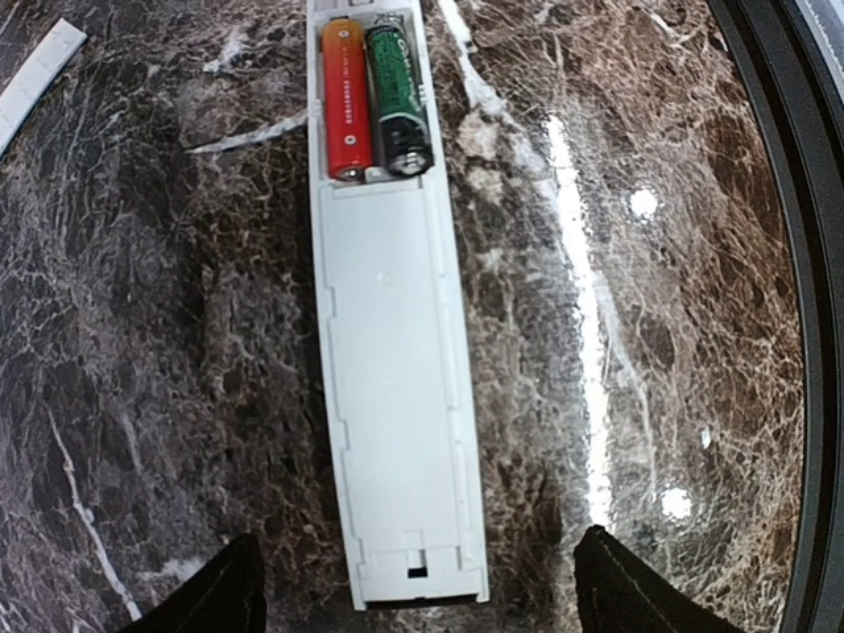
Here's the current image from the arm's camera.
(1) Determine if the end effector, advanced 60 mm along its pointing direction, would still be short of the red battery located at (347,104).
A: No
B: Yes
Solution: A
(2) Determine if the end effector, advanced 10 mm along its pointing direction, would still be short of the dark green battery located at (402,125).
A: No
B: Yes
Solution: B
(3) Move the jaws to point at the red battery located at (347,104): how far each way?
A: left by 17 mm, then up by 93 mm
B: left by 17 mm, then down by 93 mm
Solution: A
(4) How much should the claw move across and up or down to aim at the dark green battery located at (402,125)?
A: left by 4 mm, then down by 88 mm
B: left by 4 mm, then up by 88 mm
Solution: B
